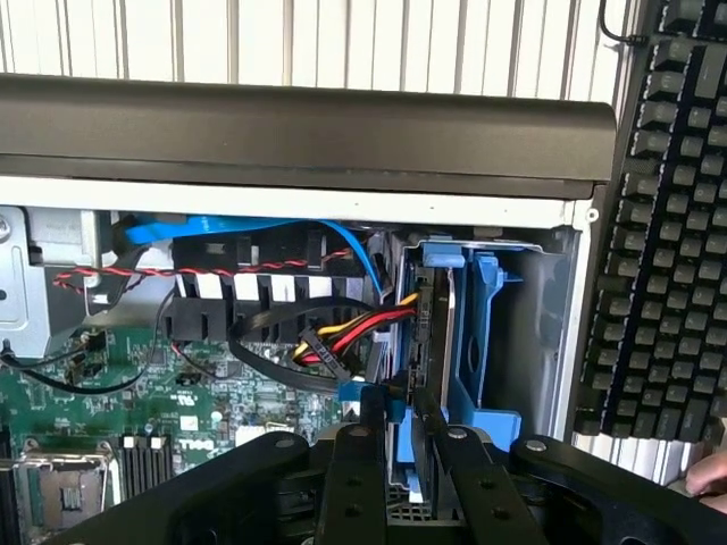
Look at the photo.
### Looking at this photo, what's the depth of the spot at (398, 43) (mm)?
323 millimeters.

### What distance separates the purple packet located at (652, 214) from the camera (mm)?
No purple packet in this image.

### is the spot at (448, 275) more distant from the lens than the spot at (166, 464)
No.

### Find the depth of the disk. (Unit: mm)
197 millimeters.

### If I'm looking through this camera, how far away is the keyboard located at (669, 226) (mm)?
308 millimeters.

